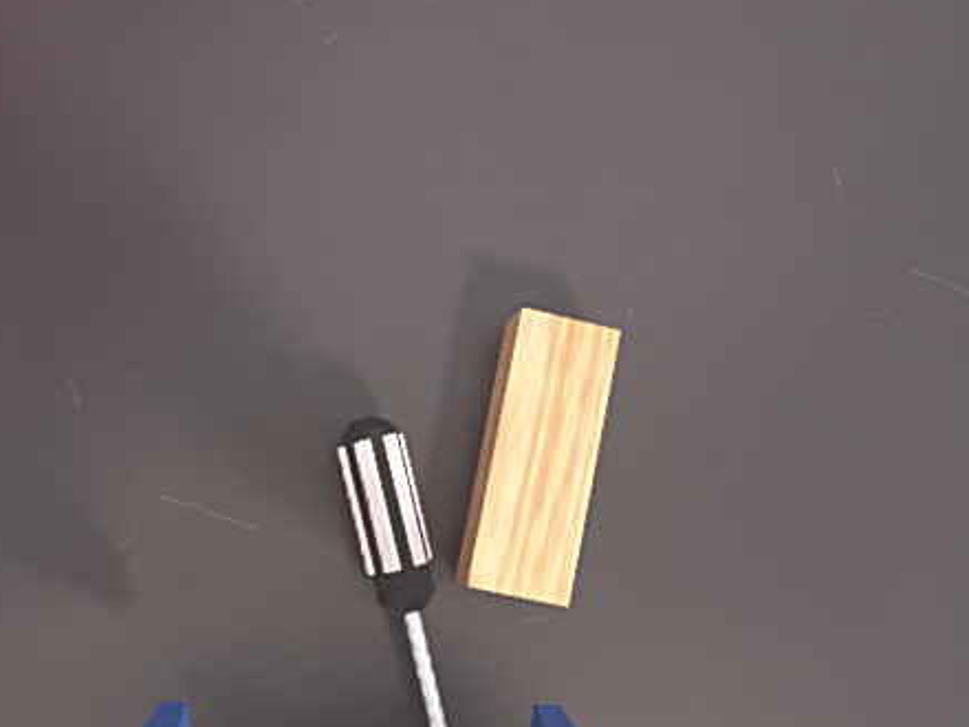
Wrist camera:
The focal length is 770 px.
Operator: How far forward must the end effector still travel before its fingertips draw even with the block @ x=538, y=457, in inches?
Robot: 1.5 inches
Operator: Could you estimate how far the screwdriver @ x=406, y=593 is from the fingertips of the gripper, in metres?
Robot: 0.027 metres
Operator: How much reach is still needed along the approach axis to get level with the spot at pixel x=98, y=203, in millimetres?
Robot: 70 millimetres
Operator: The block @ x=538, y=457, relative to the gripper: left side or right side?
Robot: right
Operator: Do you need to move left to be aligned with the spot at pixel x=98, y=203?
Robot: yes
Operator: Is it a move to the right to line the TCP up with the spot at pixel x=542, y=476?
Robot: yes
